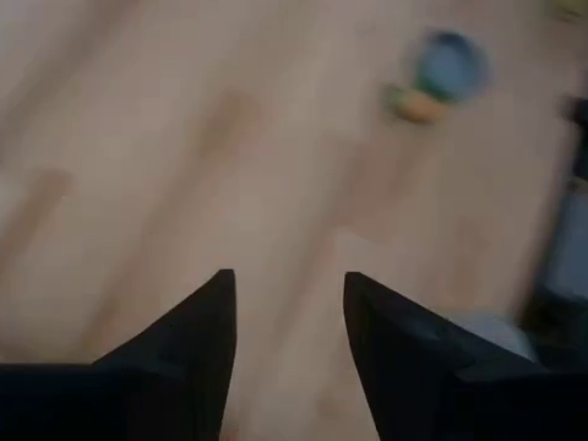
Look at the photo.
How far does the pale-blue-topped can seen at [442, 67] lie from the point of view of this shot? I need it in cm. 35.5 centimetres
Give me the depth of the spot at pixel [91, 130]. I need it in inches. 11.9 inches
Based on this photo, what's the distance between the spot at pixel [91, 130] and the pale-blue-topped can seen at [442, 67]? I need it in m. 0.300 metres
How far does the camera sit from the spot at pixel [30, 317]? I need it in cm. 26.5 centimetres
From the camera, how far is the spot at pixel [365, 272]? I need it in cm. 35.8 centimetres
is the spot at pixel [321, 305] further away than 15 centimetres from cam yes
